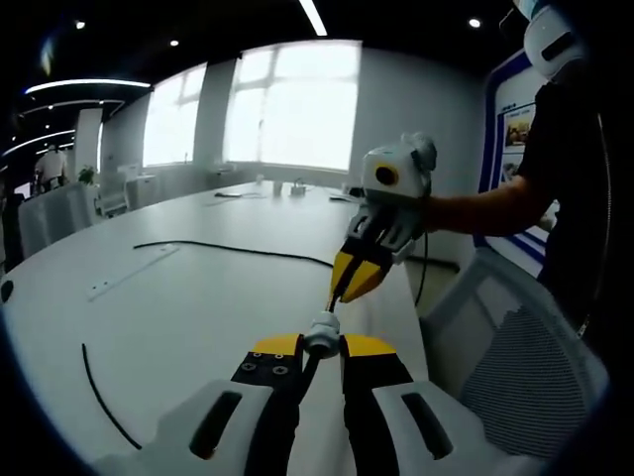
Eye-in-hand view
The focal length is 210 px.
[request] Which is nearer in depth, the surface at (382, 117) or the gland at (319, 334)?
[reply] gland at (319, 334)
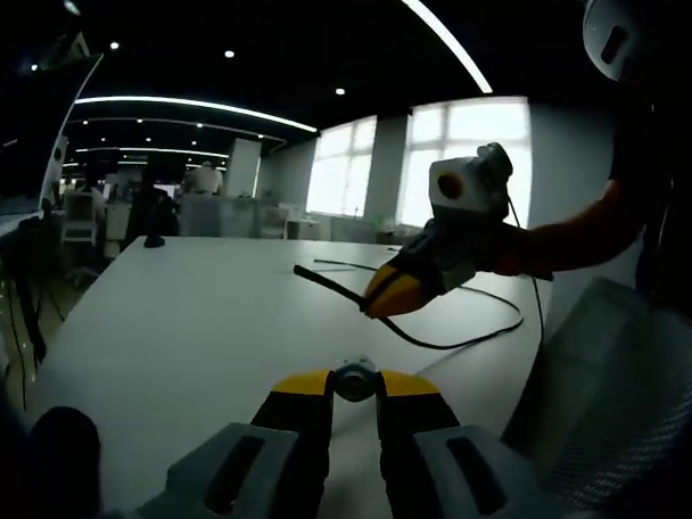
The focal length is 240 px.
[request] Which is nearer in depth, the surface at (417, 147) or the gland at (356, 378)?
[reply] gland at (356, 378)
